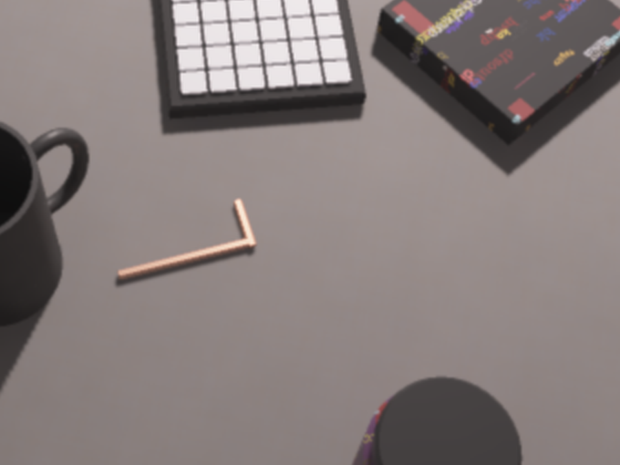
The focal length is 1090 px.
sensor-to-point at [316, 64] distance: 71.7 cm
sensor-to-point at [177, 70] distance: 71.0 cm
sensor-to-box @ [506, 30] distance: 73.3 cm
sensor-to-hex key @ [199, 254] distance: 65.9 cm
